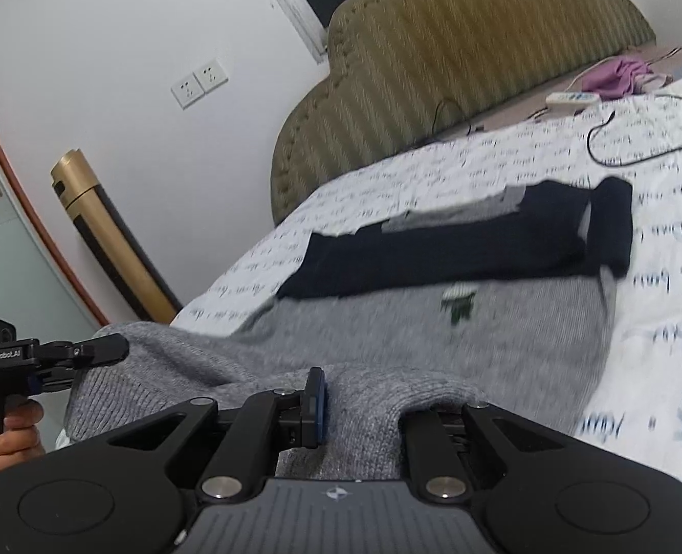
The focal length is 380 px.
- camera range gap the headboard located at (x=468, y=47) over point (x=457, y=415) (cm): 101
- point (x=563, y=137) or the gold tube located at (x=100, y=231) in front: point (x=563, y=137)
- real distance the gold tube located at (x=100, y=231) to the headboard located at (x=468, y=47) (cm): 131
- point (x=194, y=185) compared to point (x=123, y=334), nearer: point (x=123, y=334)
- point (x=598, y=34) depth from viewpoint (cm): 115
